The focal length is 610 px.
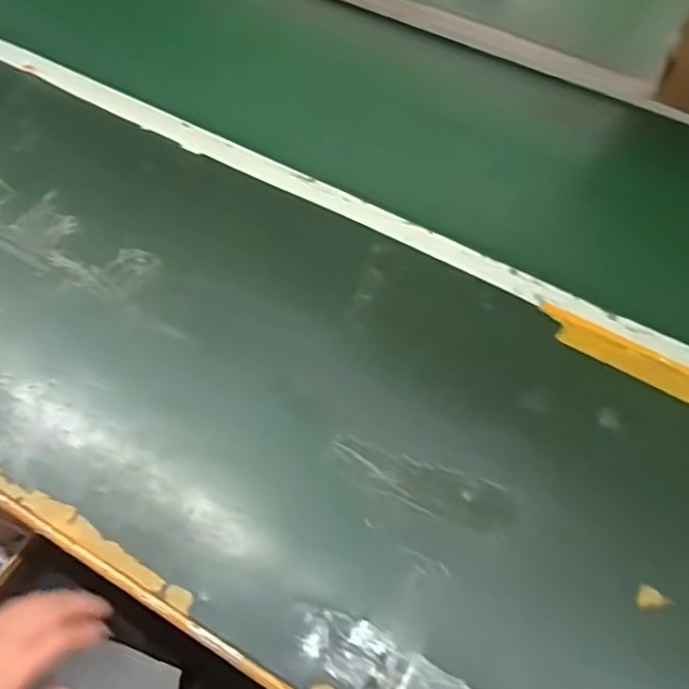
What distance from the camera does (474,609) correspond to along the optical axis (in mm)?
516

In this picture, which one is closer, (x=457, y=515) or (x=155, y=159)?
(x=457, y=515)

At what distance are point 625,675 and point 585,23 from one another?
44.29 inches

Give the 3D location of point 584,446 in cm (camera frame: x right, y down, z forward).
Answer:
(20.7, 8.5, 58.3)

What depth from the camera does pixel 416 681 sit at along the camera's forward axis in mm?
492

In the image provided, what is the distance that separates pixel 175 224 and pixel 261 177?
0.11 m

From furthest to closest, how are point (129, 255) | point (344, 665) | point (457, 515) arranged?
point (129, 255), point (457, 515), point (344, 665)

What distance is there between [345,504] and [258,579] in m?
0.09

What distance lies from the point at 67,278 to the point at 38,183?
5.05 inches

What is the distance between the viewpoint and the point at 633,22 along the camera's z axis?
46.69 inches

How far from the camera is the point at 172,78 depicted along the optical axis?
1065 mm

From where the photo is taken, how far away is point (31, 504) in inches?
19.70

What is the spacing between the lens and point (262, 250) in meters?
0.64

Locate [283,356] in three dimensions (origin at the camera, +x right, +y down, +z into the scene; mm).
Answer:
(-63, 10, 620)

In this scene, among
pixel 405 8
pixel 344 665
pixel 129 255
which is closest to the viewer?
pixel 344 665

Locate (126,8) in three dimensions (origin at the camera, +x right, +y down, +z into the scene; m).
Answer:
(-0.382, -0.589, 0.976)

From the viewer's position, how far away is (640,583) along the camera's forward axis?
551 mm

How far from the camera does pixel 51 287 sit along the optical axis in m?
0.58

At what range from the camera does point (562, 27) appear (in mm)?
1185

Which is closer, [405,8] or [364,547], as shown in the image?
[364,547]

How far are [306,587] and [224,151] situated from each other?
1.511 ft

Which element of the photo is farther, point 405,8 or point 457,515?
point 405,8

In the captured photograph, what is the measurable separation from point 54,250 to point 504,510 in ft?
1.61
